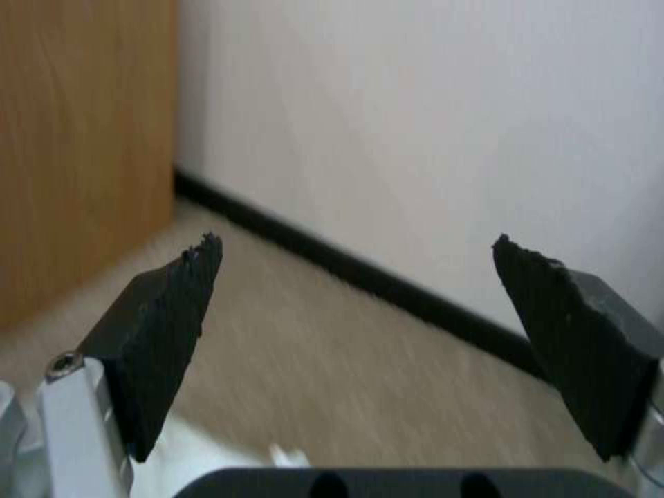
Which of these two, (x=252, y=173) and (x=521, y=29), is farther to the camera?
(x=252, y=173)

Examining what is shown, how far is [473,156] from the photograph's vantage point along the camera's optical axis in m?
0.539

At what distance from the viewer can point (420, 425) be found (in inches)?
18.62

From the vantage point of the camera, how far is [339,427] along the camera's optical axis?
0.432 metres

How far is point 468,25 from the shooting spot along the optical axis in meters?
0.486

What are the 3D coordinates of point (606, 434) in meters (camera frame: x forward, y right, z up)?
(0.079, 0.065, -0.033)

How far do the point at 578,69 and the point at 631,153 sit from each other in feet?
0.391

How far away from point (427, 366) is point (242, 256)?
0.357 metres

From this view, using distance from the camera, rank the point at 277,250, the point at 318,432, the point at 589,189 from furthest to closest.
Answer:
the point at 277,250
the point at 589,189
the point at 318,432

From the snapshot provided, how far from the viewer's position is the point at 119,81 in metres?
0.469

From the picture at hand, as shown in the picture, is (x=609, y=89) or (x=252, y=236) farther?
(x=252, y=236)

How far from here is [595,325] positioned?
0.268 feet

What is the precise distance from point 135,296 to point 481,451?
1.669 ft

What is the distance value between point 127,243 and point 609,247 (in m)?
0.776

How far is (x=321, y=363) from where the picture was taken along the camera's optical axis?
0.499 metres

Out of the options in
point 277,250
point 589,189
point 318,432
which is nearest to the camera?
point 318,432

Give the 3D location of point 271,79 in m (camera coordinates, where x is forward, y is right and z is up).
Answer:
(0.597, -0.108, 0.227)

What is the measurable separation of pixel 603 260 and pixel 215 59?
0.706 m

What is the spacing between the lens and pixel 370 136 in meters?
0.577

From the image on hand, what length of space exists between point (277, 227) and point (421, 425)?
14.99 inches

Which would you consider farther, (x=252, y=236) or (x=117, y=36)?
(x=252, y=236)

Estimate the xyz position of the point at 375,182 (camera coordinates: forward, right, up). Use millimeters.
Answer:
(600, 78, 90)

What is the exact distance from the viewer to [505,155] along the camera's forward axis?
1.723 feet
